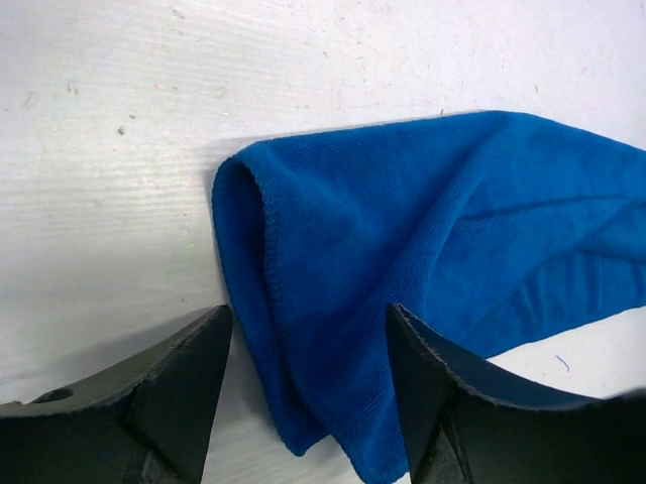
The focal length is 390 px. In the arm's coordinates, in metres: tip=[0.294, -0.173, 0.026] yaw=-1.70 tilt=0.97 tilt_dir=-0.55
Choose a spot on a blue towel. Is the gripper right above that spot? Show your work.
Blue towel: at (497, 222)
Where the gripper would land: (294, 306)
Offset right in the picture ≈ 0.127 m
Offset up in the picture ≈ 0.039 m
Picture right, in the arm's axes = (cos(yaw), sin(yaw)) = (cos(-1.70), sin(-1.70)) = (-0.129, -0.992)
Picture up, in the arm's axes = (-sin(yaw), cos(yaw)) = (0.992, -0.129)
Move = offset right × picture right + offset up × picture up = 0.127 × (-0.129, -0.992) + 0.039 × (0.992, -0.129) = (0.022, -0.131) m
Target = tip + move = (0.294, -0.173) + (0.022, -0.131) = (0.316, -0.304) m
Length of the move = √(0.022² + (-0.131)²) = 0.133 m
Lined up (within 0.02 m)? 0.133 ≥ 0.02, so no
